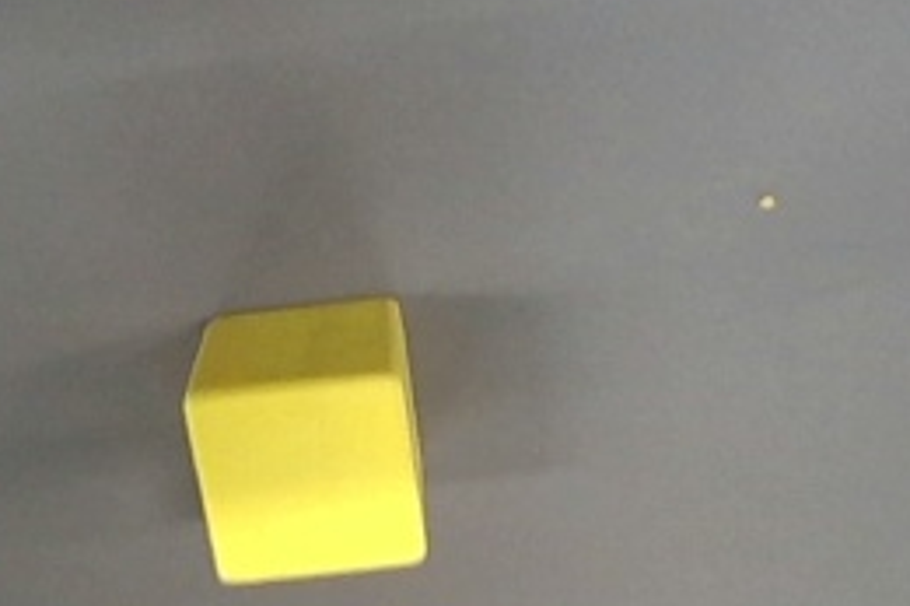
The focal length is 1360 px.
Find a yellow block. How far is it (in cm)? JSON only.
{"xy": [309, 446], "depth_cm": 30.5}
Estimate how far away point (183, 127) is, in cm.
32.8
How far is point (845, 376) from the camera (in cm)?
34.5
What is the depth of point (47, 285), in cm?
34.3
